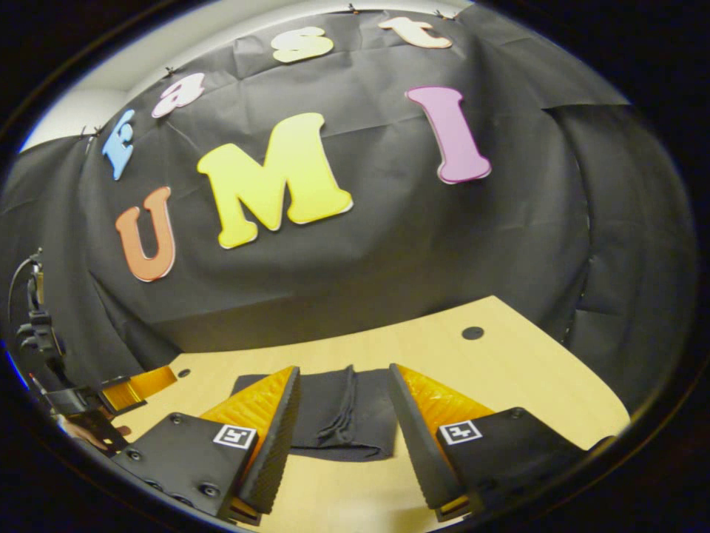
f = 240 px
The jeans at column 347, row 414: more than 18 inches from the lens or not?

No

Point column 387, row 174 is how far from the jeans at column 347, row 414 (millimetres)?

537 millimetres

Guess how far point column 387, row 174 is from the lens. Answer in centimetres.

49.4 centimetres

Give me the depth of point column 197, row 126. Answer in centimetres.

46.4 centimetres

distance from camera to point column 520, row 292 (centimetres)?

60.2 centimetres

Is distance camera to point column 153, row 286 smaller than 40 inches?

Yes

